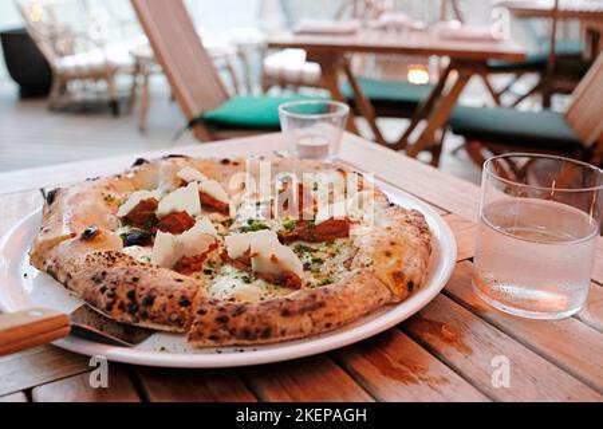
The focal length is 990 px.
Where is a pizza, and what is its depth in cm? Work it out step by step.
Location: (231, 248)
Opposite edges: (34, 244), (428, 252)
Apparent size = √((428 - 34)² + (252 - 244)²) = 394 px
Real size ≈ 30.1 cm
Distance = focal length · real size / apparent size = 990 · 30.1 / 394 = 75.6 cm
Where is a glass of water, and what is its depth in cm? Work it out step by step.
Location: (314, 128)
Opposite edges: (280, 125), (342, 130)
Apparent size = √((342 - 280)² + (130 - 125)²) = 62 px
Real size ≈ 6.6 cm
Distance = focal length · real size / apparent size = 990 · 6.6 / 62 = 105.4 cm
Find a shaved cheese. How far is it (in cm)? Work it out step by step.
Location: (264, 252)
Opposite edges: (227, 237), (303, 268)
Apparent size = √((303 - 227)² + (268 - 237)²) = 82 px
Real size ≈ 6.0 cm
Distance = focal length · real size / apparent size = 990 · 6.0 / 82 = 72.4 cm
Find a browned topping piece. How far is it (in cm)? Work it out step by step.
Location: (316, 231)
Opposite edges: (279, 236), (349, 227)
Apparent size = √((349 - 279)² + (236 - 227)²) = 71 px
Real size ≈ 5.6 cm
Distance = focal length · real size / apparent size = 990 · 5.6 / 71 = 78.1 cm
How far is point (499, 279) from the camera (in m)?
0.746
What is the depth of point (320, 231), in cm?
79.5
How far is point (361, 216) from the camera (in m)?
0.840
